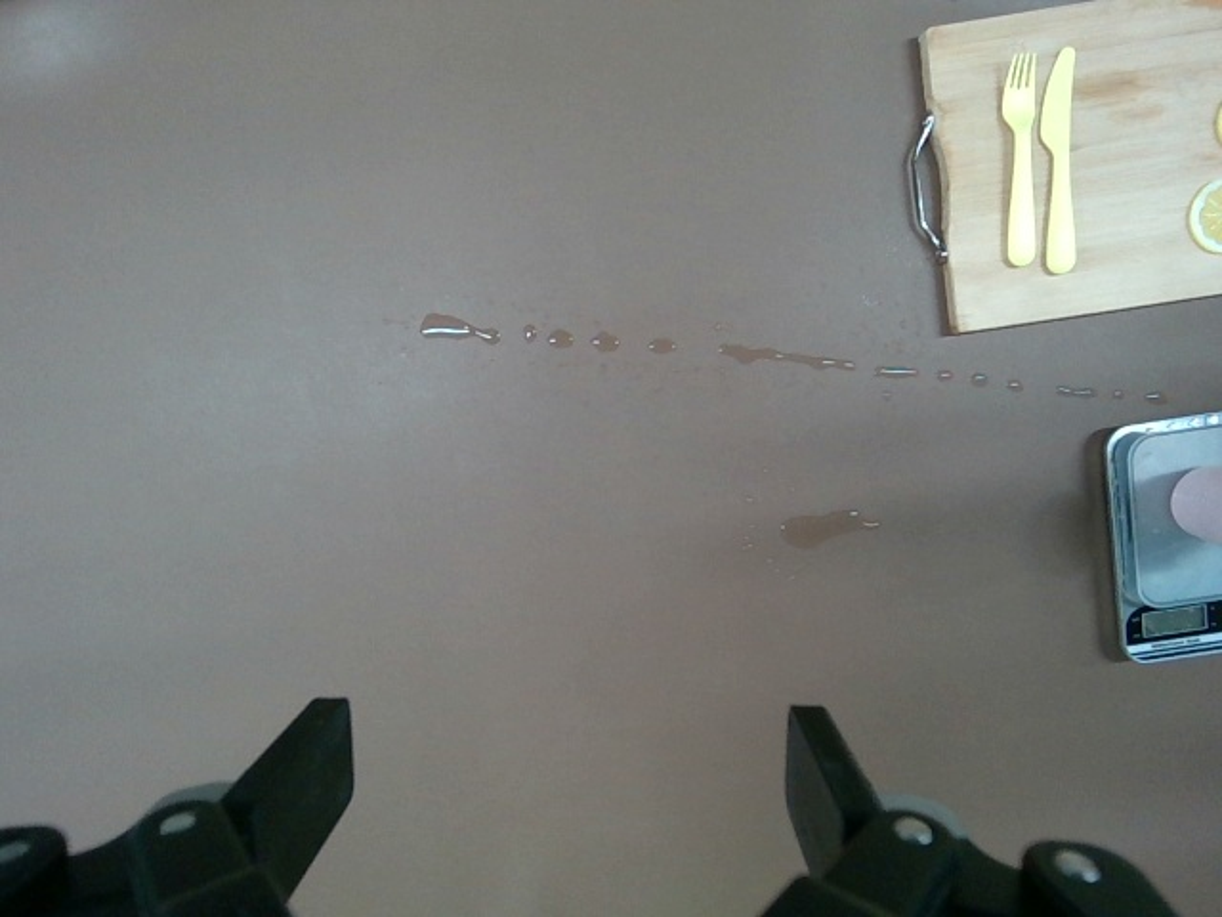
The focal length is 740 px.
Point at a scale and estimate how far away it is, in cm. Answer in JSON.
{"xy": [1165, 463], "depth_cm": 58.7}
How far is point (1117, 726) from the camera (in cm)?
64.4
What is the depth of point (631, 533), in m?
0.623
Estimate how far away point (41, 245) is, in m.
0.591
